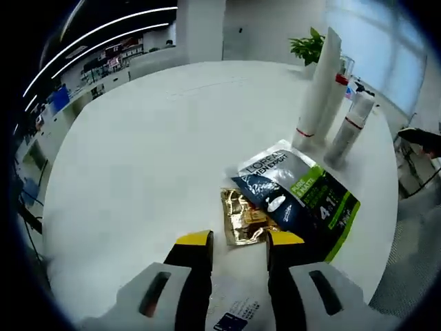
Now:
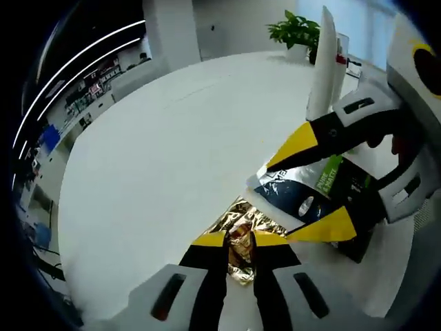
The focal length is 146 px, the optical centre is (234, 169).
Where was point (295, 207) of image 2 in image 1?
[265, 202]
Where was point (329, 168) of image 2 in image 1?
[308, 177]
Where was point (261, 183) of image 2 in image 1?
[239, 174]
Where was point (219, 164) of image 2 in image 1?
[208, 152]
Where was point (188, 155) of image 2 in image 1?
[184, 139]
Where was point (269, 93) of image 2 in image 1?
[273, 102]
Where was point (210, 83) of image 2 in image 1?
[222, 82]
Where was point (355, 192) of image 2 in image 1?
[330, 204]
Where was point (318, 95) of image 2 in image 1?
[310, 108]
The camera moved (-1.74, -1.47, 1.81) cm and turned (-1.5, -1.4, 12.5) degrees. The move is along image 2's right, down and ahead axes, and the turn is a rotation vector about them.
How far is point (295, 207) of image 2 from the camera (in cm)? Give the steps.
Same point in image 1: (265, 202)
Lens distortion: too large to triangulate
Estimated depth ≈ 13.1 cm
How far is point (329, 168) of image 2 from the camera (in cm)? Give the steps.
Same point in image 1: (308, 177)
Lens distortion: too large to triangulate
Estimated depth ≈ 15.2 cm
